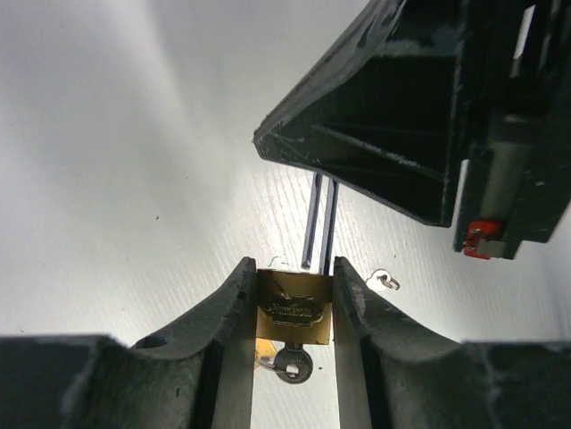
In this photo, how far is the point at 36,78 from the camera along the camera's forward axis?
0.728 ft

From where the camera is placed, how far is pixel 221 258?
0.856 ft

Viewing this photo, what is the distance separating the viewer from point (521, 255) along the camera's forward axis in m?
0.315

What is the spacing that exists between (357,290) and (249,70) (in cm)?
18.4

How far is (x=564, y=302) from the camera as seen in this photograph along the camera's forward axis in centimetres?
33.4

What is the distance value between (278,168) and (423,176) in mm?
149

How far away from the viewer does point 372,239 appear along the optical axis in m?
0.282

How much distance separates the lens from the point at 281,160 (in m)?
0.154

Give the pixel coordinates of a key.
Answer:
(293, 364)

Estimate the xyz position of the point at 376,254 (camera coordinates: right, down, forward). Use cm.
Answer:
(6.8, 3.0, 28.5)

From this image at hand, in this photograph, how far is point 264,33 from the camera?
0.244 m

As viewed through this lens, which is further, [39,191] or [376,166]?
[39,191]

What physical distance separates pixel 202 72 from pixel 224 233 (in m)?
0.102

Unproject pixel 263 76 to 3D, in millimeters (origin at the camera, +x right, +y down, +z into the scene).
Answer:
(-14, -88, 248)

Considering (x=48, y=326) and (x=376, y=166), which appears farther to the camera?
(x=48, y=326)

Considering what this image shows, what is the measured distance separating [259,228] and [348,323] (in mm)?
181

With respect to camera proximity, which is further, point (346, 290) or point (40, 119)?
point (40, 119)

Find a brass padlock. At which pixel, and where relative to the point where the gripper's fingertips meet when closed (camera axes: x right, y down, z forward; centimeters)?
[294,307], offset (-0.2, 0.4, -5.2)

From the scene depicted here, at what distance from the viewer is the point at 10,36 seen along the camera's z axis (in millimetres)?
216
